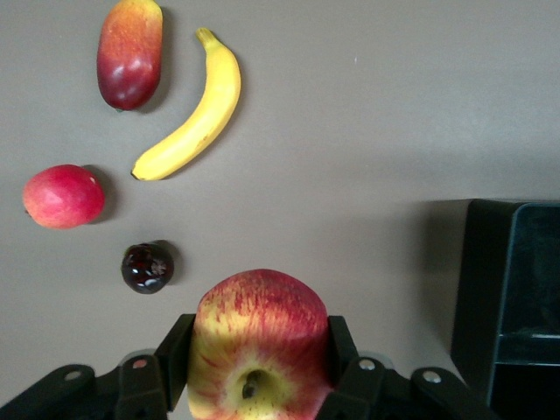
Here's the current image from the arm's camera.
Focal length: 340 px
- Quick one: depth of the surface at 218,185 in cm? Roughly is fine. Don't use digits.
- forty-three centimetres
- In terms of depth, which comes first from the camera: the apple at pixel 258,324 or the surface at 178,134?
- the apple at pixel 258,324
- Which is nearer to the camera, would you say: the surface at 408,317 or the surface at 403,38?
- the surface at 403,38
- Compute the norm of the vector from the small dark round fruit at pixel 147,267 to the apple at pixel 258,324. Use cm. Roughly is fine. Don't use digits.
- thirty centimetres
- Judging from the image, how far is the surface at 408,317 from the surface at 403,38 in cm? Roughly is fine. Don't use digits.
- thirty-five centimetres
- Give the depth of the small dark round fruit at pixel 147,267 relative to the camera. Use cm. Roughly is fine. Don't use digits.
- forty centimetres
